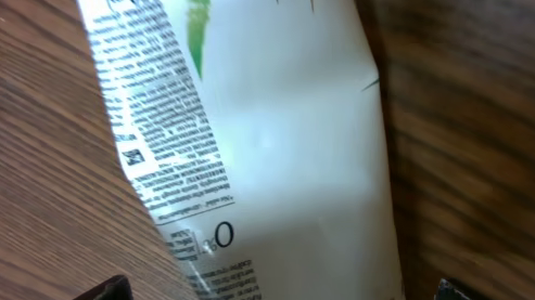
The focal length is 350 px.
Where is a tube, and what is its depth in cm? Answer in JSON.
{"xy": [234, 61], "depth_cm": 7.4}
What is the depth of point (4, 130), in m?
0.149
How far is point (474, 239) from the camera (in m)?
0.105
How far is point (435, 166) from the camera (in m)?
0.101
